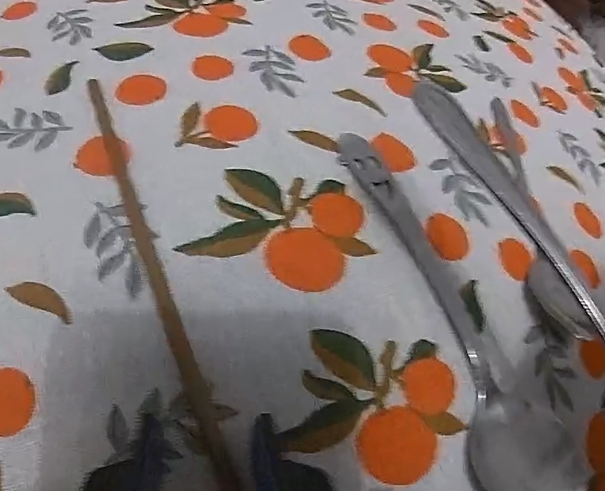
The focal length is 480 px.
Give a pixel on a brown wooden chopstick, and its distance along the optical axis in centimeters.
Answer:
(159,294), 14.0 centimeters

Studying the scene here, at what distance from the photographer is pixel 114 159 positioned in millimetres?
164

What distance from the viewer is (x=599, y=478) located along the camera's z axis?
0.468 feet

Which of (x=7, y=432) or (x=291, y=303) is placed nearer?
(x=7, y=432)

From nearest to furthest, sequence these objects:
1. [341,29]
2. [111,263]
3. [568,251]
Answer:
[111,263]
[568,251]
[341,29]

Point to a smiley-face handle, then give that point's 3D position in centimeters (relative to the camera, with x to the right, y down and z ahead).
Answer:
(374, 171), at (2.9, -2.9, 18.6)

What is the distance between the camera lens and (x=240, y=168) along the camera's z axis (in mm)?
173

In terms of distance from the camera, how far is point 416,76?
23.3 cm

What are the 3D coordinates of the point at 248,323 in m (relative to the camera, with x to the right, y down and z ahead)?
(-0.016, 0.024, 0.142)

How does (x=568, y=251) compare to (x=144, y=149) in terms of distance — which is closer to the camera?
(x=144, y=149)

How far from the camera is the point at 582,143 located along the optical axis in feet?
0.815

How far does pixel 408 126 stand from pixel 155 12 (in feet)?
0.459

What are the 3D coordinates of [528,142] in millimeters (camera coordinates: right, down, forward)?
(122, -57, 229)

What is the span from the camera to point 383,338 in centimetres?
15.0

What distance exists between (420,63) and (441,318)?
0.489ft

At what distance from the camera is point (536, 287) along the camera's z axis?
0.574 feet

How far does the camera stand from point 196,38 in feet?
0.695

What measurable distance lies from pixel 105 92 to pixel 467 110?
17.3 cm
